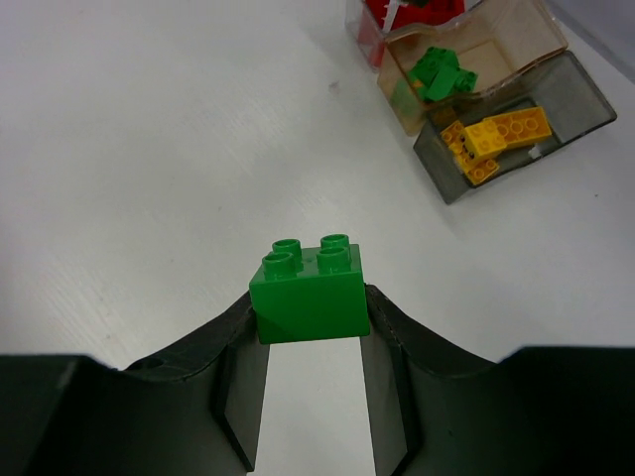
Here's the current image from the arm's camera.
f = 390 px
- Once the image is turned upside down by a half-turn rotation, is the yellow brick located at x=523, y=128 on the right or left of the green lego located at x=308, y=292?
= left
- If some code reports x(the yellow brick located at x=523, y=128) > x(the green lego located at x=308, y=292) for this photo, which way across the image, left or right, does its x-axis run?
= right
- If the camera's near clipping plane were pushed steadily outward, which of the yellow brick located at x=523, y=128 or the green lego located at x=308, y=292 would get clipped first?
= the green lego
